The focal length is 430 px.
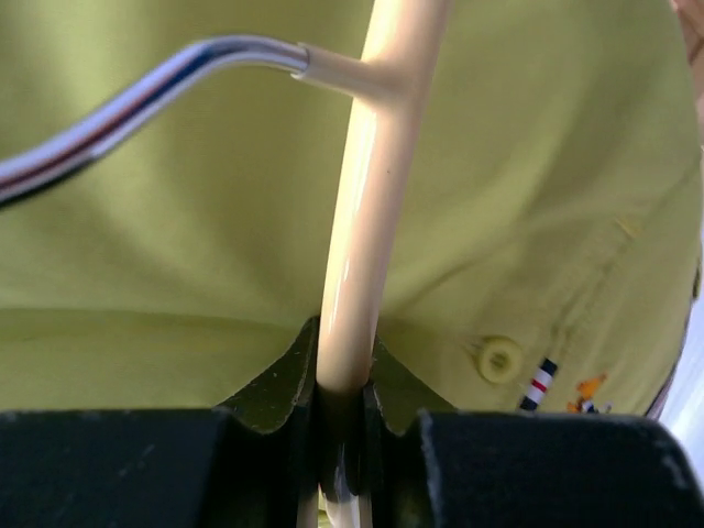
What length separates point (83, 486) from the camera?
0.030 metres

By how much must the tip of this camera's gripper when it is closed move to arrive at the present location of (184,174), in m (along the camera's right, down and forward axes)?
(-0.041, -0.045, -0.034)

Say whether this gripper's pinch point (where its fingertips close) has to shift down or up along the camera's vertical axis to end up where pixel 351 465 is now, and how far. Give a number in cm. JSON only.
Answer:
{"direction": "down", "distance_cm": 2.6}

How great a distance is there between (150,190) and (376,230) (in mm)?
68

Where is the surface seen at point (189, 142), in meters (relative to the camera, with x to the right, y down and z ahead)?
(-0.043, -0.033, 0.113)

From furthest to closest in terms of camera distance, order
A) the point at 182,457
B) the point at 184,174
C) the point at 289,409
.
the point at 184,174 > the point at 289,409 > the point at 182,457

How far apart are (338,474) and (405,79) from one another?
8.4 centimetres

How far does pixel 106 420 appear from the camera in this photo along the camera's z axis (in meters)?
0.034

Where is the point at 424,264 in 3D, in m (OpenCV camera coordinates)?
(0.023, -0.001, 0.137)

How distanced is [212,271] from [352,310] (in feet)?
0.193

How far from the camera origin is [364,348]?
91 millimetres

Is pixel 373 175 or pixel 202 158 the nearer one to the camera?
pixel 373 175

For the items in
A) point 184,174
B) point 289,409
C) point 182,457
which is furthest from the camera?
point 184,174

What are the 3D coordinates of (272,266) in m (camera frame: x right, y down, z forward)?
(-0.025, 0.000, 0.133)

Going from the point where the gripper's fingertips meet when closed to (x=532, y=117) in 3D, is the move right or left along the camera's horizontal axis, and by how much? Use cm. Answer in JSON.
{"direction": "right", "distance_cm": 6.0}

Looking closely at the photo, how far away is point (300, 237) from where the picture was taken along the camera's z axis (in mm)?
132

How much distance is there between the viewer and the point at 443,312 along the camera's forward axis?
0.142 meters

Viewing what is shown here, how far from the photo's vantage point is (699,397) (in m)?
0.278

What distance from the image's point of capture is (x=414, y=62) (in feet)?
0.240

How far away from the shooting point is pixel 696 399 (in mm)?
279

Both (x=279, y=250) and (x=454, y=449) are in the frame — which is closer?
(x=454, y=449)

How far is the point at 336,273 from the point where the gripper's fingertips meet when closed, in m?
0.066

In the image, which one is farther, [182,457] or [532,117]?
[532,117]

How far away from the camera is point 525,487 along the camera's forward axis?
0.030 m

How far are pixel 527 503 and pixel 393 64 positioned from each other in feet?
0.219

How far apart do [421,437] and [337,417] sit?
6.4cm

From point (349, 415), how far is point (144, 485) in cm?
6.7
